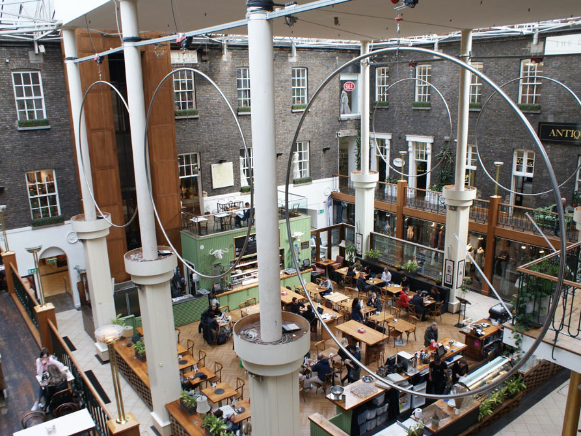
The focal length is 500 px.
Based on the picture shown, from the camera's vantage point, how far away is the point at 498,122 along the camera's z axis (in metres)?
17.4

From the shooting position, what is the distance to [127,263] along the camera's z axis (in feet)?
27.9

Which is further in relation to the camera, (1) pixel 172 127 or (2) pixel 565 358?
(1) pixel 172 127

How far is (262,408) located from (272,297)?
4.42ft

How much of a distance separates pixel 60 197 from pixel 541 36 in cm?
1573

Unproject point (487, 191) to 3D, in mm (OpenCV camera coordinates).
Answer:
(7123, -952, 18189)

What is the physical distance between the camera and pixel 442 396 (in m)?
3.46

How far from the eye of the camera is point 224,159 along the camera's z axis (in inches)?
745

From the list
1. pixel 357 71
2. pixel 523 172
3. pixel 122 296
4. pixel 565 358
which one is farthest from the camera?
pixel 357 71

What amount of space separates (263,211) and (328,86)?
17.4 meters

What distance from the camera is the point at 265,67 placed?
475cm

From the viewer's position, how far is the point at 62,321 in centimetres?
1482

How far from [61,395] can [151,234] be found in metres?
2.86

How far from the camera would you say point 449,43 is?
1825 centimetres

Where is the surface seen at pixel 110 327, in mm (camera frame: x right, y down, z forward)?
(-2330, 1414, 6544)

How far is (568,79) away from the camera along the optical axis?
15382 millimetres

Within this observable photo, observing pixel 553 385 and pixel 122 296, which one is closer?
pixel 553 385

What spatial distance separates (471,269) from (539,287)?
400 inches

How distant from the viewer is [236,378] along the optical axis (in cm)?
1143

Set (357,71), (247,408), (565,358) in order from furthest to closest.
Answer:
1. (357,71)
2. (247,408)
3. (565,358)

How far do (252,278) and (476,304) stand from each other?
6940 mm

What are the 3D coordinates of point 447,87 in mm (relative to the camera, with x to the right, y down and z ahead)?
(5957, -4956, 19129)

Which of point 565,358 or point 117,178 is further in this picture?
point 117,178
